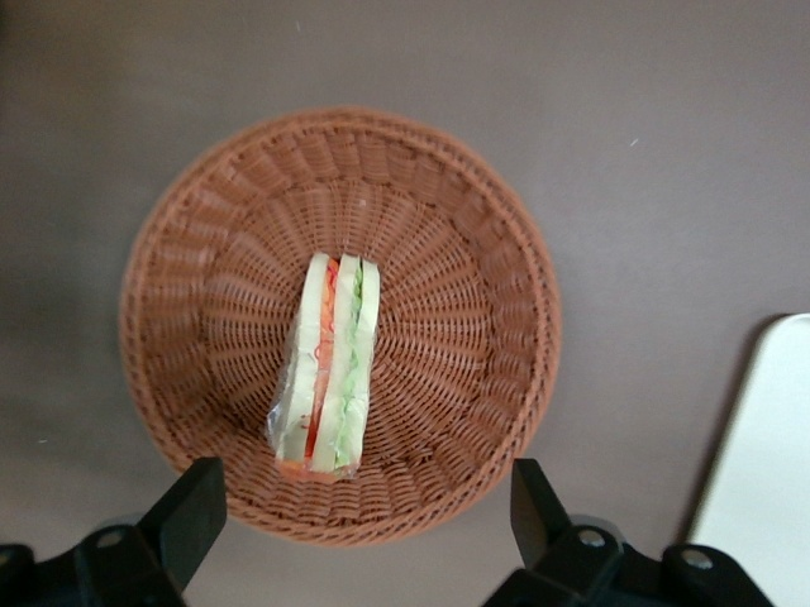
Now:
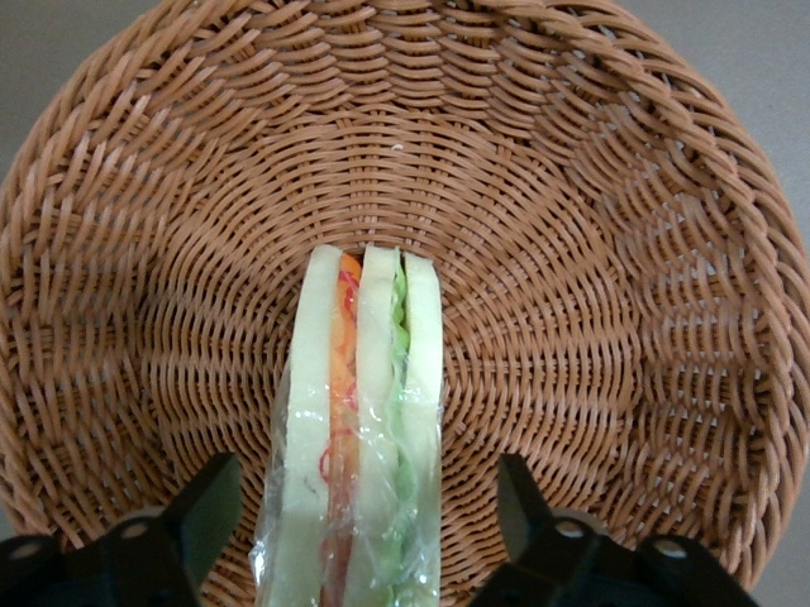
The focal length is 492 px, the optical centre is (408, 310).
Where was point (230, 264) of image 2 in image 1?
[264, 260]
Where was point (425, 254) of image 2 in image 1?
[374, 261]
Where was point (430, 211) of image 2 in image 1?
[378, 239]
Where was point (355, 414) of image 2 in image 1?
[332, 333]
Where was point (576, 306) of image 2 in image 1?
[454, 295]
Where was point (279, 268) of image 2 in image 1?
[292, 264]
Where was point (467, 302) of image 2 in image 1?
[395, 289]
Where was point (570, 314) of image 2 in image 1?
[451, 299]
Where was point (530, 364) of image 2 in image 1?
[428, 326]
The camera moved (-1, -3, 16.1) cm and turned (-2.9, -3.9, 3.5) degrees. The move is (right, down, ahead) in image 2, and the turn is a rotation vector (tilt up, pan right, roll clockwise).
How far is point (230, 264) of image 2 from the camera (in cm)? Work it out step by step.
Same point in image 1: (264, 260)
Lens distortion: small
Without the rotation = (264, 260) rotated by (2.9, 3.9, -3.5) degrees = (295, 244)
Shift in x = 295 - 230 = 65 px
Pixels from centre = 295 - 408 = -113 px
Depth = (focal length · move right - pixels from centre · move ahead) / shift = (492 · (-1) - (-113) · 16.1) / 65 = (-492 - (-1819.3)) / 65 = 1327.3 / 65 = 20.4 cm
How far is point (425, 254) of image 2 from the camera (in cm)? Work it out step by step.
Same point in image 1: (374, 261)
Lens distortion: small
Without the rotation = (374, 261) rotated by (2.9, 3.9, -3.5) degrees = (404, 237)
Shift in x = 404 - 425 = -21 px
Pixels from centre = 404 - 408 = -4 px
Depth = (focal length · move right - pixels from centre · move ahead) / shift = (492 · (-1) - (-4) · 16.1) / (-21) = (-492 - (-64.4)) / (-21) = -427.6 / (-21) = 20.4 cm
